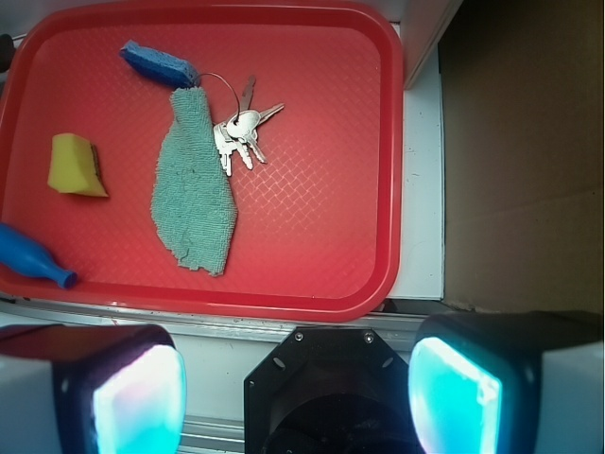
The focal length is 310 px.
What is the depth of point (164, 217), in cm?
29.5
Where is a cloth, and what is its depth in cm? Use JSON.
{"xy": [194, 194], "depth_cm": 29.0}
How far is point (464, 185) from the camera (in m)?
0.264
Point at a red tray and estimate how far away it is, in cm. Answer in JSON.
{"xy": [383, 189], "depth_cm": 29.3}
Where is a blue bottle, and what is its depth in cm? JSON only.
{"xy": [33, 255], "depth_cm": 27.4}
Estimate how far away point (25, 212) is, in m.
0.301
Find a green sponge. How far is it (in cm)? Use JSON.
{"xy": [76, 165], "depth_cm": 27.2}
